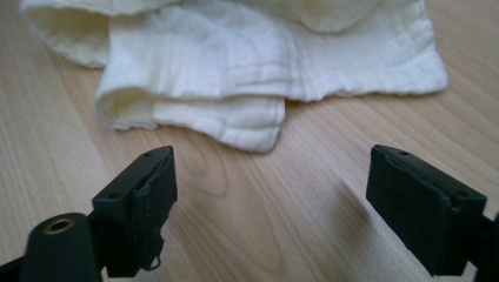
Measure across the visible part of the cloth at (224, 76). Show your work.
Real size ≈ 17.4 cm
Endpoints: (102, 76), (446, 76)
Size in the image = 446 - 102 = 344 px
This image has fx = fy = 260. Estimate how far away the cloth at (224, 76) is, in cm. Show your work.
Depth = focal length * real size / size in the image = 260 * 17.4 / 344 = 13.2 cm
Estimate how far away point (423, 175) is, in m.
0.07
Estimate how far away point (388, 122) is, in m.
0.12
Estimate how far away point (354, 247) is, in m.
0.10
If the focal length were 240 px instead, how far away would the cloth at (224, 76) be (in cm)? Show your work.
Depth = focal length * real size / size in the image = 240 * 17.4 / 344 = 12.1 cm
